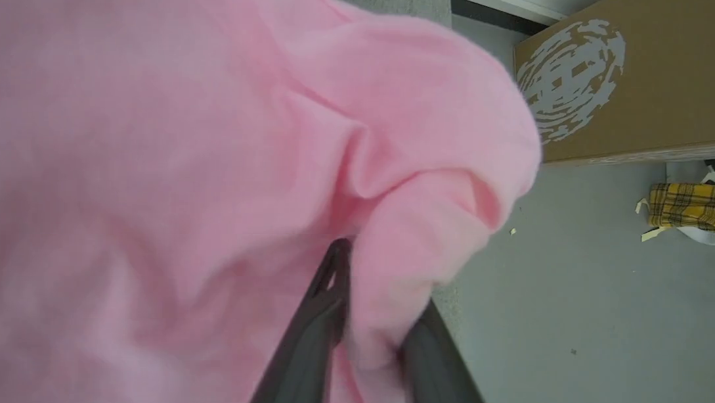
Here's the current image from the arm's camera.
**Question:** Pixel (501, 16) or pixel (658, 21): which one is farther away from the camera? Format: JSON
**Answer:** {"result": "pixel (501, 16)"}

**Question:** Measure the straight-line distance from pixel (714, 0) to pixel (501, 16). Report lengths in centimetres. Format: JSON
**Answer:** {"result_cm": 34.6}

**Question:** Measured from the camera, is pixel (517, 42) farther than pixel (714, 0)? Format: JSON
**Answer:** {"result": true}

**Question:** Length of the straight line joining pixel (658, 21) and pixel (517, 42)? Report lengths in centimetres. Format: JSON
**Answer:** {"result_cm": 26.7}

